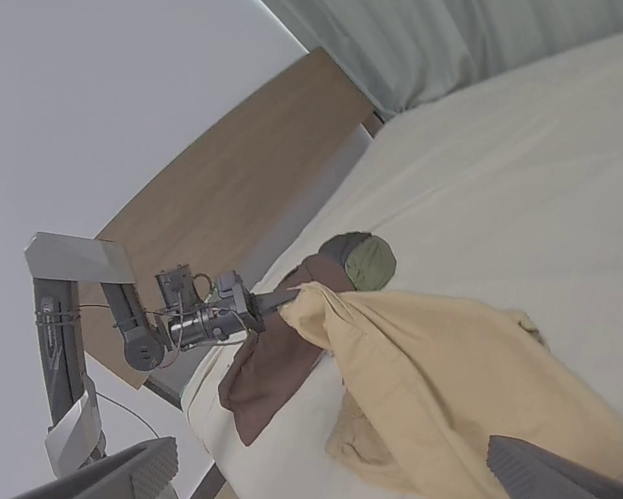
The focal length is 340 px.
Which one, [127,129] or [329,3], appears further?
[329,3]

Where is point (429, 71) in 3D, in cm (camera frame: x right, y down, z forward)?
(47.0, -72.9, 124.0)

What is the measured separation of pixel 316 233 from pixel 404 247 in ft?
1.409

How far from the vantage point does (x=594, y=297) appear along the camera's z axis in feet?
1.032

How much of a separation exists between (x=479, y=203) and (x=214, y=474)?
1.279 m

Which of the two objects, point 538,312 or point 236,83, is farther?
point 236,83

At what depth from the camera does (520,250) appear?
453mm

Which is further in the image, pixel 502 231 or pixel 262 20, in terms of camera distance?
pixel 262 20

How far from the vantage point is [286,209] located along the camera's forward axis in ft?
4.133

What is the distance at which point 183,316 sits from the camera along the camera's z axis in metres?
0.488

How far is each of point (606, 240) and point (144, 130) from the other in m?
1.286

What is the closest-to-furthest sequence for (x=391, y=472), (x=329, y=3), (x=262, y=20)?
(x=391, y=472) → (x=329, y=3) → (x=262, y=20)

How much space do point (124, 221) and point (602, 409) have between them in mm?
1154

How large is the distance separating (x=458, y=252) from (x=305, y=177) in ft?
2.791

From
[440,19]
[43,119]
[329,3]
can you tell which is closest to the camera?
[43,119]

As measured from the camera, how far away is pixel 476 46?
104.8 centimetres

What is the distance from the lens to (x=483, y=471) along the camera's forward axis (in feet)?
0.742

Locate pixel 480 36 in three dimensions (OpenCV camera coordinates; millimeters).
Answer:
(600, -783, 1024)

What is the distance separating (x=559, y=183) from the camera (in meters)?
0.481

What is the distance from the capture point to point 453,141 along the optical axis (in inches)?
34.96

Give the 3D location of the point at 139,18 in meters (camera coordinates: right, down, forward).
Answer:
(-0.675, -0.902, 1.095)

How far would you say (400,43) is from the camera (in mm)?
1212

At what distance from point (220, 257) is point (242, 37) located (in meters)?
0.955
